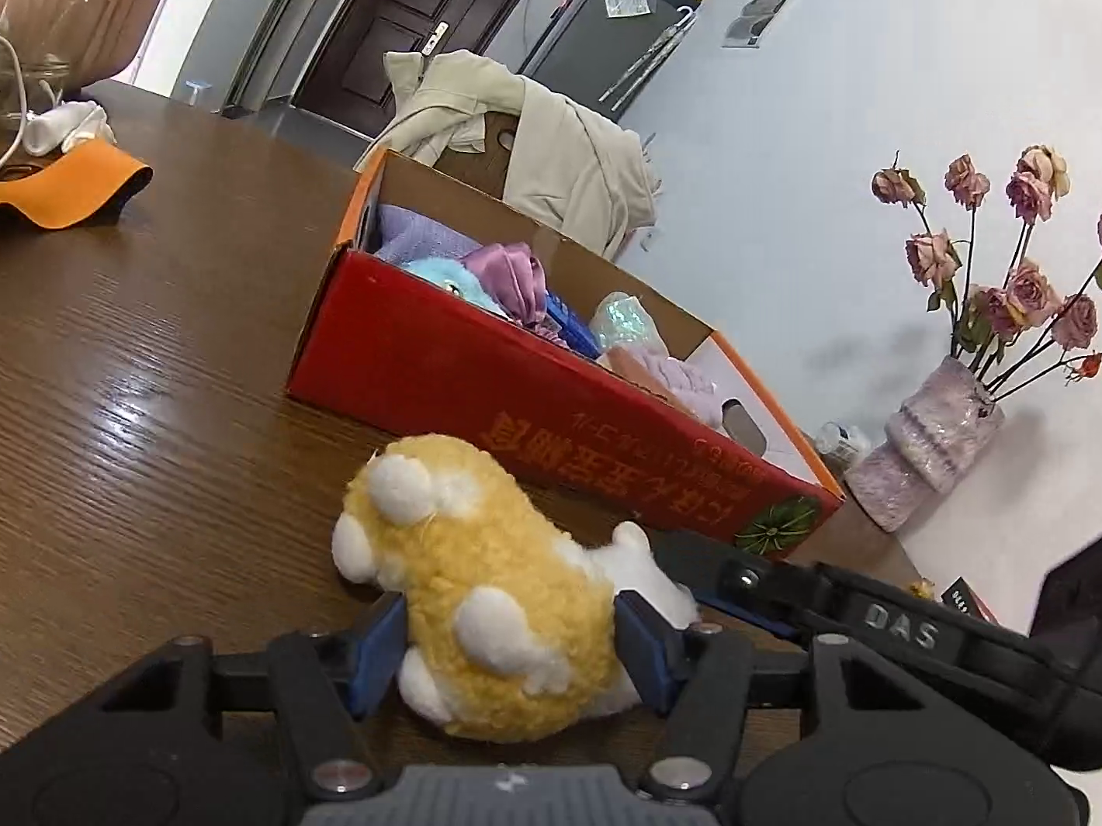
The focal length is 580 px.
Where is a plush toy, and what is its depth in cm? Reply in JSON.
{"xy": [509, 655], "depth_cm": 13.1}
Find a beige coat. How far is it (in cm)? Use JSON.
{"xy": [578, 172], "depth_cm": 100.3}
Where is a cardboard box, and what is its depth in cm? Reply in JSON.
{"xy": [397, 354], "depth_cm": 21.9}
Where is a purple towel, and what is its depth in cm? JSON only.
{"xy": [410, 235], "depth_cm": 34.5}
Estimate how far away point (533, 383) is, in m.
0.24
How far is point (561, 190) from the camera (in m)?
1.01
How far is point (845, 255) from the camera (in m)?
0.99
